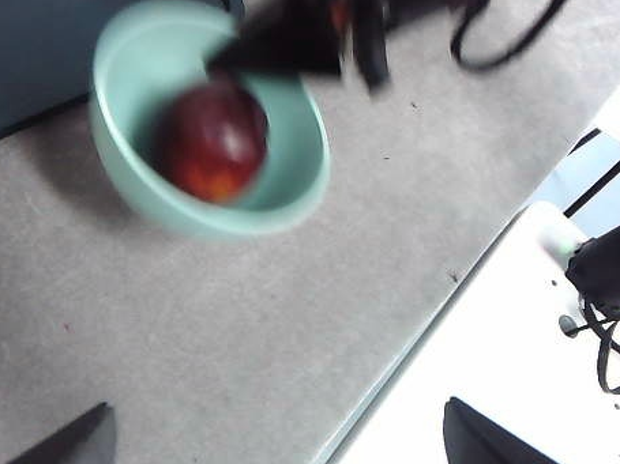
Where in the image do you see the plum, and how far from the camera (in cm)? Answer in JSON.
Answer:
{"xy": [214, 142], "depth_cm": 32.3}

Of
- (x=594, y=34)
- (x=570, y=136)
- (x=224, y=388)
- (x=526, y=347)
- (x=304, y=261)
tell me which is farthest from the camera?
(x=594, y=34)

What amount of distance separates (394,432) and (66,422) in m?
0.196

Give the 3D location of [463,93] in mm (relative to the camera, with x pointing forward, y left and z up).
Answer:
(584, -140, 127)

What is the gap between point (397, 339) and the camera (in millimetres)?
417

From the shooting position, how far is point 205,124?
32.3 cm

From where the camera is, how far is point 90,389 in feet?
1.015

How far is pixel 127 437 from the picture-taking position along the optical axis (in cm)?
30.7

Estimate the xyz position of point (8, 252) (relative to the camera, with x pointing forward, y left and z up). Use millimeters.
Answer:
(322, 159, -11)

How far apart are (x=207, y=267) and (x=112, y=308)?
0.064 metres

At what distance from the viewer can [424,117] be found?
541 mm

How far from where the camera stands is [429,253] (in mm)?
469

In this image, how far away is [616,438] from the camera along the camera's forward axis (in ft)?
1.545

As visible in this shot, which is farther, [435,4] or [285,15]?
[285,15]

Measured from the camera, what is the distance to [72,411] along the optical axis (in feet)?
0.987

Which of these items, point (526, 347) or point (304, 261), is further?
point (526, 347)

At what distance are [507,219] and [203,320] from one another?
29.2cm

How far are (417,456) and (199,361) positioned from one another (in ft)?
0.495
